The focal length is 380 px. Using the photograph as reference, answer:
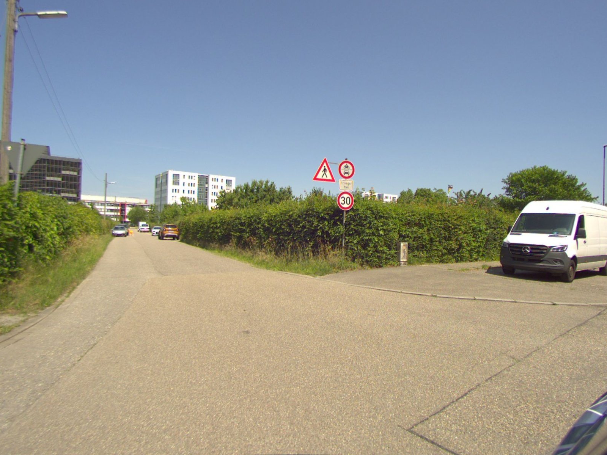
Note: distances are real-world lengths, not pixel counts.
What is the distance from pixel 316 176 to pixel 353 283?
3.81 meters

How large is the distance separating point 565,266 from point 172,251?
17724 millimetres

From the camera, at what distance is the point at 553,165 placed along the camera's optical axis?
46.8 m

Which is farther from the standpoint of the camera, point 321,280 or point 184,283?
point 321,280

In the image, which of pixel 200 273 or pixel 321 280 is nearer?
pixel 321 280

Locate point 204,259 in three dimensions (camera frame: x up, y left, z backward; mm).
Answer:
(-1349, 4285, -16224)

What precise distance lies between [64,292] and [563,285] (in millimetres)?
12250

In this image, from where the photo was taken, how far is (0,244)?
6773 millimetres

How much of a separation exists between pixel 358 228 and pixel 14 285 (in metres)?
9.14

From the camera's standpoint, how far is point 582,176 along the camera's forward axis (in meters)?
44.6

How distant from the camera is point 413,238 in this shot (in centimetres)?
1388

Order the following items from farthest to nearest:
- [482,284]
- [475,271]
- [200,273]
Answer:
1. [475,271]
2. [200,273]
3. [482,284]

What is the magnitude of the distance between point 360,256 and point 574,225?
6819 mm

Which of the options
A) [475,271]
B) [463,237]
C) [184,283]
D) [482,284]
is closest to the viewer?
[184,283]

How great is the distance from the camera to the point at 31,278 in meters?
7.59

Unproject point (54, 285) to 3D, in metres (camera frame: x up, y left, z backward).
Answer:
(-1.12, 5.05, -7.54)

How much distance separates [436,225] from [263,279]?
8224mm

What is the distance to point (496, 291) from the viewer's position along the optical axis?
28.2 feet

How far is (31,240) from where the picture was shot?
353 inches

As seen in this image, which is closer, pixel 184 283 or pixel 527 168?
pixel 184 283

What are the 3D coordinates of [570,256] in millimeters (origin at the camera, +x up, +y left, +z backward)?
(-832, -8009, -11468)

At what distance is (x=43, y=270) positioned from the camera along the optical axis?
27.3 ft

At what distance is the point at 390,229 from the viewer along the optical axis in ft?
43.6
